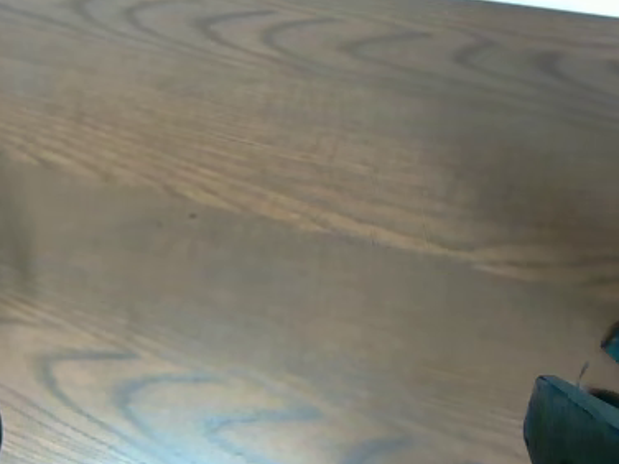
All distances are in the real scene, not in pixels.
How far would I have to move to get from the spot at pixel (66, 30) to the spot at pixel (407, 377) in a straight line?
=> 0.630 m
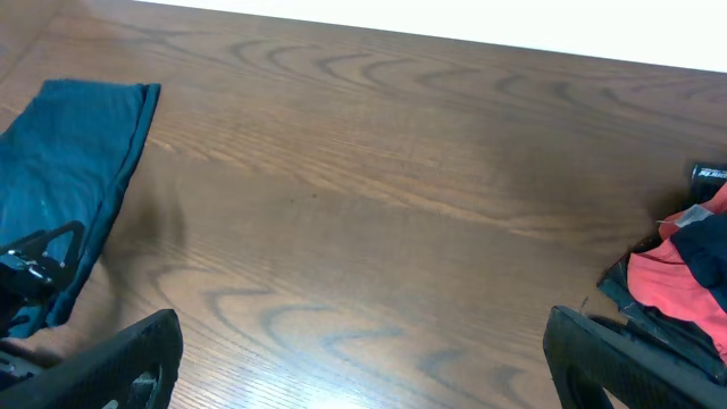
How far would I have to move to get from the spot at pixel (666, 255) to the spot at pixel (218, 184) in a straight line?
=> 0.663 m
